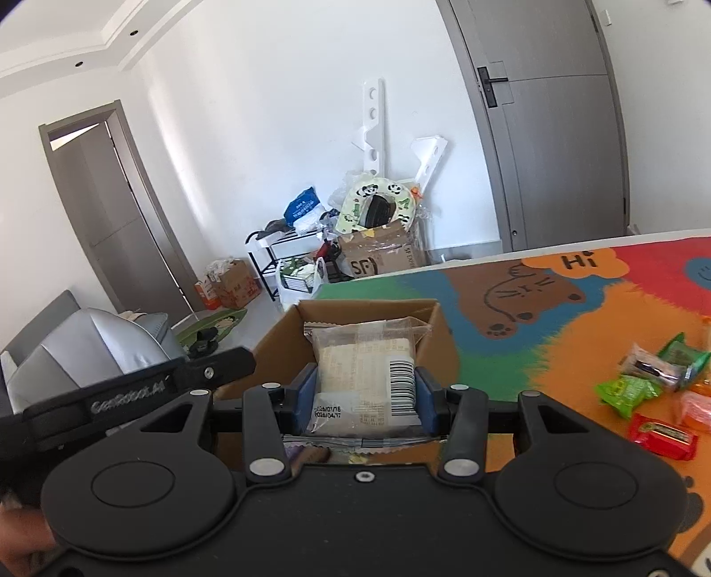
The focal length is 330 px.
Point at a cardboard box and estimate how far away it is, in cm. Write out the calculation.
Position in the image: (383, 249)
Opposite edges: (343, 256), (420, 241)
Size in the image = √((420 − 343)² + (256 − 241)²) = 78 px
Physical size ≈ 42.6 cm
Distance from the camera = focal length × physical size / size in the image = 330 × 42.6 / 78 = 180.2 cm
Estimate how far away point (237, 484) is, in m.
0.05
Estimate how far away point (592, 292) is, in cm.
34.5
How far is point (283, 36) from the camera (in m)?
1.48
